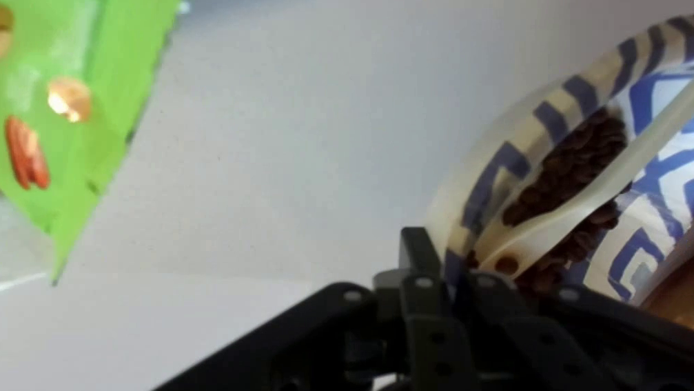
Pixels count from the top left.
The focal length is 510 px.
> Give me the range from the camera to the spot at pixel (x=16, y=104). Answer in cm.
around 9.1 centimetres
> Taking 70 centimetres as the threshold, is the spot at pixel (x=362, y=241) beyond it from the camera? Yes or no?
no
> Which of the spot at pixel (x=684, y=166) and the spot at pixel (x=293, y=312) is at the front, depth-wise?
the spot at pixel (x=293, y=312)
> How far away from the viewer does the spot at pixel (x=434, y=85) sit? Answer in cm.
around 27.3 centimetres
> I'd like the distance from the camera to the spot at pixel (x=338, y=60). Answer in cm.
around 23.7 centimetres
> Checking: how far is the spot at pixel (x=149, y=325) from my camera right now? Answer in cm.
around 26.7 centimetres
